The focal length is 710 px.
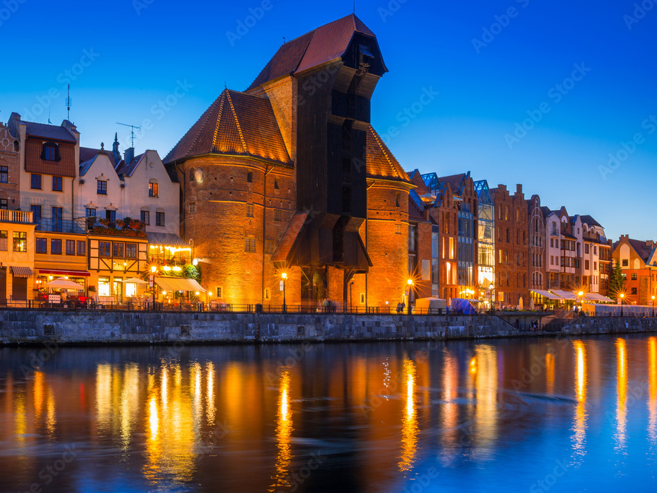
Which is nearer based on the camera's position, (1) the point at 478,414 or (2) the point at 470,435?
(2) the point at 470,435

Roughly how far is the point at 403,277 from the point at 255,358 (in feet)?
111

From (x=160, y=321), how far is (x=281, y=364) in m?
13.6

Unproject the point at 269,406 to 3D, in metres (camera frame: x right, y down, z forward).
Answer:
(-2.27, 6.17, 27.35)

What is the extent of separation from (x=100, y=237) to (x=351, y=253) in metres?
23.4

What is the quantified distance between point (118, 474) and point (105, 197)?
49484 millimetres

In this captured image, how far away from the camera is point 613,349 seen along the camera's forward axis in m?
64.5

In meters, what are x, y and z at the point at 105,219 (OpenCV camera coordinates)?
(-19.06, -2.27, 61.04)

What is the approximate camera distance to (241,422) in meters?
24.1

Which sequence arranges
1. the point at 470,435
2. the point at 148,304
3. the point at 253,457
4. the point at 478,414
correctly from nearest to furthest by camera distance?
the point at 253,457 → the point at 470,435 → the point at 478,414 → the point at 148,304

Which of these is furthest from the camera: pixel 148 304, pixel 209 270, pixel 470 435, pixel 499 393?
pixel 209 270

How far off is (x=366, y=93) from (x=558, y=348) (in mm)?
30417

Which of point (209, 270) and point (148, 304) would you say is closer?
point (148, 304)

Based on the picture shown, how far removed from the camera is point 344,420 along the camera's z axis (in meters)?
24.9

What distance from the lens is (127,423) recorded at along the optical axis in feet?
75.7

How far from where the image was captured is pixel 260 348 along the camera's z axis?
53.1 metres

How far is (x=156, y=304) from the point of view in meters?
52.3

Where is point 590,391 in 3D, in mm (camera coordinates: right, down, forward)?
(12933, 7140, 34687)

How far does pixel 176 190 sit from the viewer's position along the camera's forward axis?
6772cm

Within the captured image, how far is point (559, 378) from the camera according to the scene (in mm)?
39159

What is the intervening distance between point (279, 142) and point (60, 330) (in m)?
31.0

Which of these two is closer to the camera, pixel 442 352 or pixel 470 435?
pixel 470 435

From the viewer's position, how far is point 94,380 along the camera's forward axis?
3262cm
